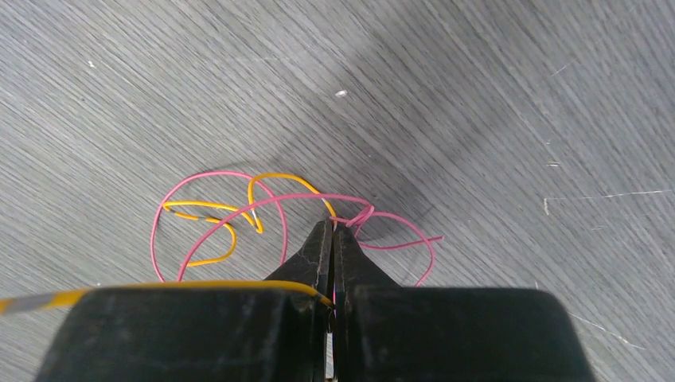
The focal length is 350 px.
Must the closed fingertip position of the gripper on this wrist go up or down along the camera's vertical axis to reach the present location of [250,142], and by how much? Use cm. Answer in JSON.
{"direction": "up", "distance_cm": 3.6}

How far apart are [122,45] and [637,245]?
0.222 m

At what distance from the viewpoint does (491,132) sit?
0.422 feet

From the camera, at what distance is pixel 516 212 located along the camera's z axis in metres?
0.144

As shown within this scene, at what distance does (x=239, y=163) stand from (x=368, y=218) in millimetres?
59

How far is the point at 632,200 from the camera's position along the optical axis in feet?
0.455

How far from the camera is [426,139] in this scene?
0.430ft

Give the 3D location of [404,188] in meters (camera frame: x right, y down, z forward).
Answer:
(0.027, -0.002, 0.141)

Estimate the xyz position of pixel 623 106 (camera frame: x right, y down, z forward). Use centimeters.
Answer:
(10.1, -3.1, 12.2)

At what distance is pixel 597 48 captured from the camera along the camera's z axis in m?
0.114

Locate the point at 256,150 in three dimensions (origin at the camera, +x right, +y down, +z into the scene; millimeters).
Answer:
(-33, -17, 137)

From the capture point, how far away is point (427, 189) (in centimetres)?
14.1

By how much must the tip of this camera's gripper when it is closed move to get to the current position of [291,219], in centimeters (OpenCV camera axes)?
(-1.8, -0.5, 0.2)

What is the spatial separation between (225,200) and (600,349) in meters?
0.205

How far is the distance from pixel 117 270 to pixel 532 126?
19.8 centimetres

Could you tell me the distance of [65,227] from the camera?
0.159 meters

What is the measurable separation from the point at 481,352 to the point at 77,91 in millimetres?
159

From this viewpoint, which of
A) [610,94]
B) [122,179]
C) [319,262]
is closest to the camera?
[319,262]

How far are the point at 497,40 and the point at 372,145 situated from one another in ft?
0.181

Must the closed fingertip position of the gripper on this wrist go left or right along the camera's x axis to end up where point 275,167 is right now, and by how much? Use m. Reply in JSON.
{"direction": "left", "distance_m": 0.023}

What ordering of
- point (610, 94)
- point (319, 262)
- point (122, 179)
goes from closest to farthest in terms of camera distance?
point (319, 262) → point (610, 94) → point (122, 179)

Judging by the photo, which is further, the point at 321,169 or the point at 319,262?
the point at 321,169

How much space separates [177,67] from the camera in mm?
123

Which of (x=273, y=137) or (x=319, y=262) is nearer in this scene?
(x=319, y=262)

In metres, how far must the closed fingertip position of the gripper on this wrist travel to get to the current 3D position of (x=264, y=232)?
0.031

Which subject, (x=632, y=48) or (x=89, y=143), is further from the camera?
(x=89, y=143)

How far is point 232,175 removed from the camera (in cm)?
14.3
